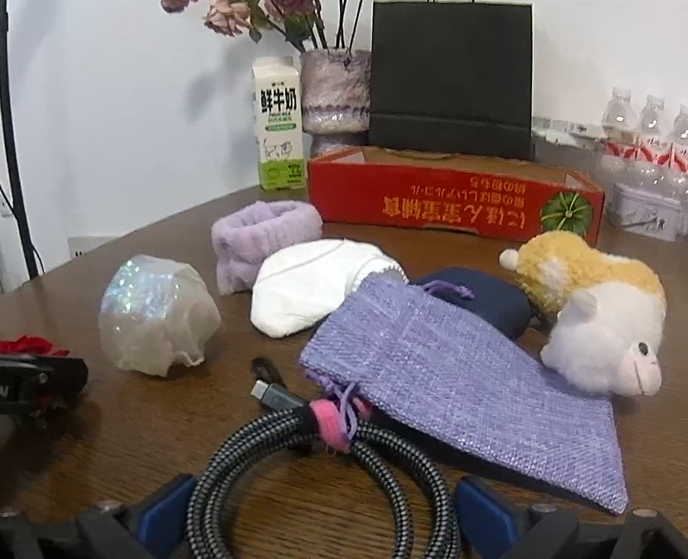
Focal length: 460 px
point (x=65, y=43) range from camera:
1.017 m
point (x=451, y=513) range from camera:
0.124 m
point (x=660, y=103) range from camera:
0.601 m
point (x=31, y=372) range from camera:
0.151 m
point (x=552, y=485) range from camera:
0.158 m
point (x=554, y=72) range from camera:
0.687 m
